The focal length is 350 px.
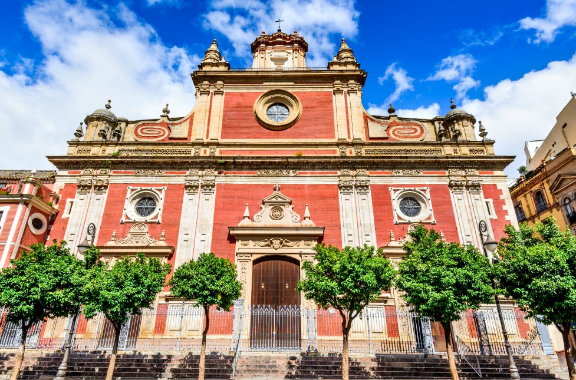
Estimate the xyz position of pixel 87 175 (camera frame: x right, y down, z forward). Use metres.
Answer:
(-11.82, -0.83, 20.18)

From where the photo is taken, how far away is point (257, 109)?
23.2m

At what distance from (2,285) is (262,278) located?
35.6 feet

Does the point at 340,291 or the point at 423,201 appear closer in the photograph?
the point at 340,291

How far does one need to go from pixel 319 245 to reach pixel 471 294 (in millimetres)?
5238

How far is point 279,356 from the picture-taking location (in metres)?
13.6

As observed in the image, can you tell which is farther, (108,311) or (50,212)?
(50,212)

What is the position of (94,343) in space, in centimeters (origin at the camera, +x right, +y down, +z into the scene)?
(-907, 719, 1578)

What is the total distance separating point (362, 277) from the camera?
1136 cm

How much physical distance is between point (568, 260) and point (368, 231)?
877cm

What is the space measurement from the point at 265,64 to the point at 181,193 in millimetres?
13087

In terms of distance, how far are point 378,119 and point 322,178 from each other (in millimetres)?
6048

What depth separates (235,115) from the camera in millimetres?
22924

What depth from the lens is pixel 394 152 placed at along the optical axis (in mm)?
21423

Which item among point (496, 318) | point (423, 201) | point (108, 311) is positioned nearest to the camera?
point (108, 311)

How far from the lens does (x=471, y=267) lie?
1195cm

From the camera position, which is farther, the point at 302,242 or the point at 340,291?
the point at 302,242

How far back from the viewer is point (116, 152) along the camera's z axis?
20.9 meters

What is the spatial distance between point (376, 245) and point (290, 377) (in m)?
8.79

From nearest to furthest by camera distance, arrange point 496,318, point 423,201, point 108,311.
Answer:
point 108,311 < point 496,318 < point 423,201

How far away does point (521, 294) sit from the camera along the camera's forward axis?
11905mm

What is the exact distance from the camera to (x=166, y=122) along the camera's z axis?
74.3 feet

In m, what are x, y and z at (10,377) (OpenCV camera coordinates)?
(-9.81, 6.64, 11.79)
